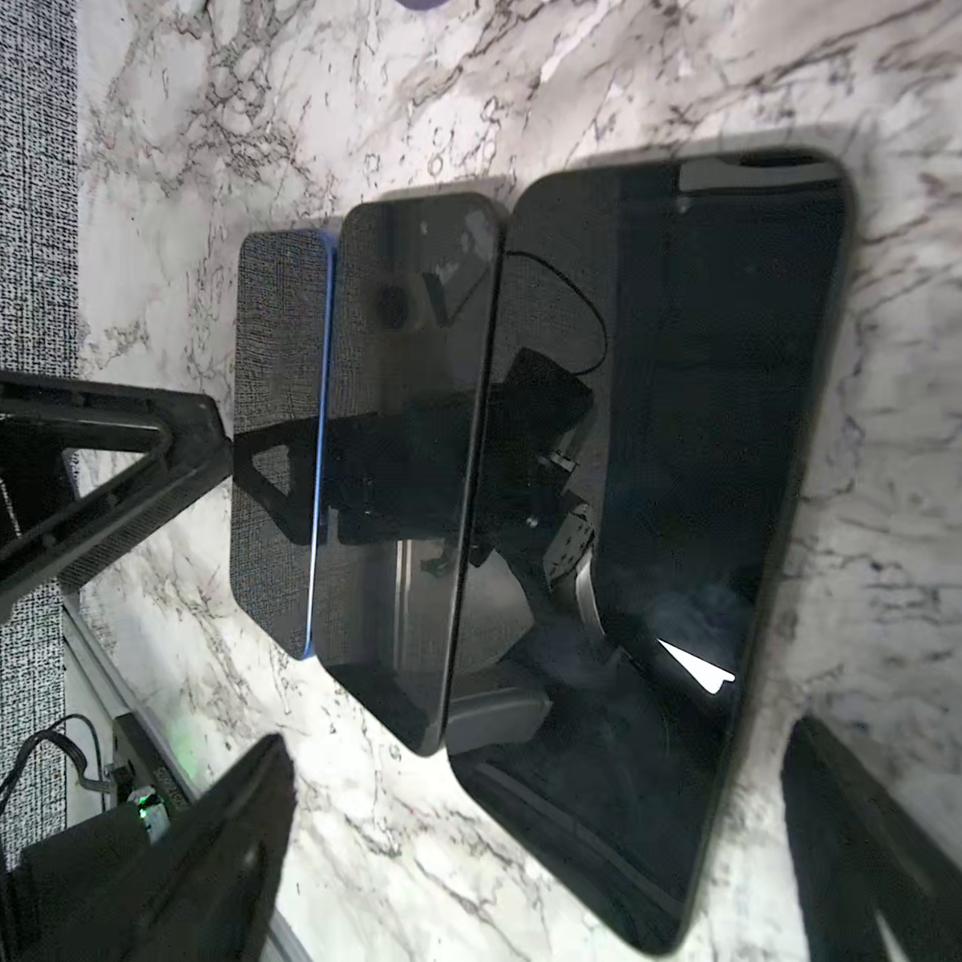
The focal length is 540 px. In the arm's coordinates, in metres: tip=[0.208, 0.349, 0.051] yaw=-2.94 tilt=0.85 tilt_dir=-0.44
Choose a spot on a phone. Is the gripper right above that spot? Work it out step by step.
Phone: pixel (676, 501)
Spot straight below the gripper: (592, 712)
Offset right in the image ≈ 0.020 m
Offset up in the image ≈ 0.044 m
Image right, in the arm's axes = (cos(yaw), sin(yaw)) = (cos(-2.94), sin(-2.94)) = (-0.980, -0.200)
Image up, in the arm's axes = (-sin(yaw), cos(yaw)) = (0.200, -0.980)
Move = offset right × image right + offset up × image up = 0.020 × (-0.980, -0.200) + 0.044 × (0.200, -0.980) = (-0.011, -0.047) m
New position = tip + move = (0.208, 0.349) + (-0.011, -0.047) = (0.197, 0.302) m
Distance to move = √((-0.011)² + (-0.047)²) = 0.048 m
Lined up (within 0.02 m)? 0.048 ≥ 0.02, so no
